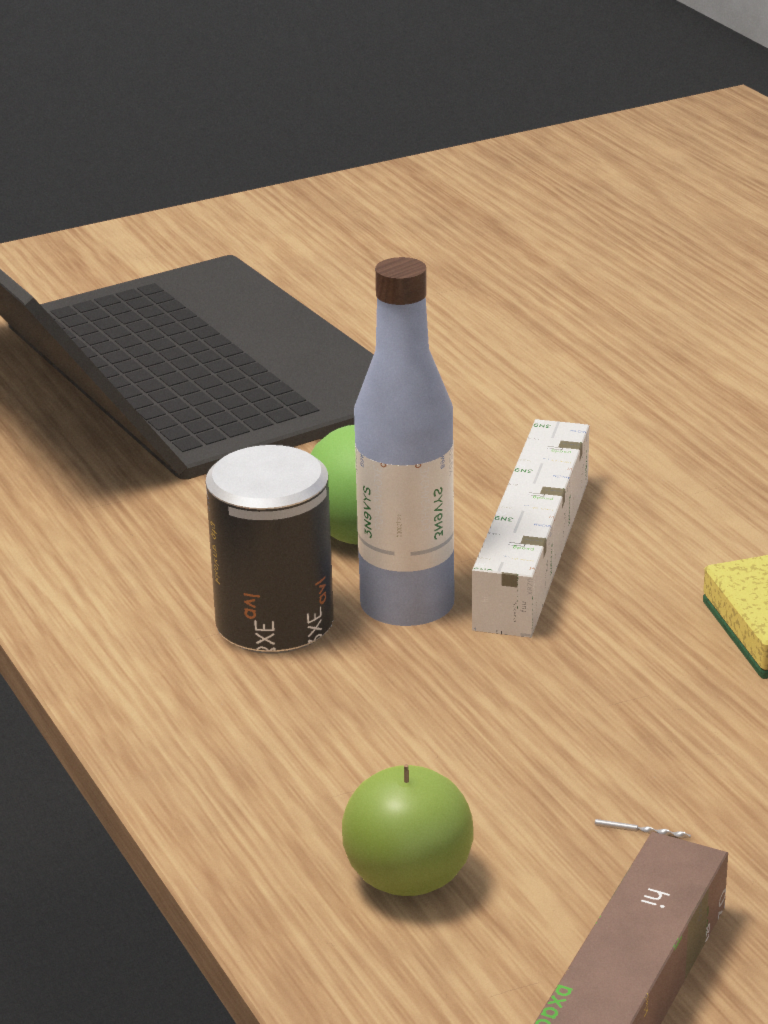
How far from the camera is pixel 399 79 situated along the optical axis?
4950mm

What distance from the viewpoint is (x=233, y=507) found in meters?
1.385

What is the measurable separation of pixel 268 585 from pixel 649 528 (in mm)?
290

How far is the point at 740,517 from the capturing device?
1.565 meters

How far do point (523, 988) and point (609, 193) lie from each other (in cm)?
103.1

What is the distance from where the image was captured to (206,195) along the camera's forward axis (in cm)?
442.3

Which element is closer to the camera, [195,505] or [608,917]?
[608,917]

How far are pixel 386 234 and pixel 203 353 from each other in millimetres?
283

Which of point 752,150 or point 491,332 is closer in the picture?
point 491,332

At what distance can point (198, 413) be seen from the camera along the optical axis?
1.685 metres

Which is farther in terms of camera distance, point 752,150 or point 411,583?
point 752,150

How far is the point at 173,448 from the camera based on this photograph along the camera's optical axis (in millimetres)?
1641

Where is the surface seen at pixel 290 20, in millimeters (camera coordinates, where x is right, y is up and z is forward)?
(-212, 1116, 5301)

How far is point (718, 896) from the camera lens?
1.201m

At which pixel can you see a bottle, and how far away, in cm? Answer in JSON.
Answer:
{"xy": [404, 460], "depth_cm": 139.9}

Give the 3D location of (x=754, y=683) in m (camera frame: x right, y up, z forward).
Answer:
(0.222, -0.103, 1.397)

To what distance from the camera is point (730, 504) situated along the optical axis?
62.22 inches

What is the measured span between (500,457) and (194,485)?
216mm
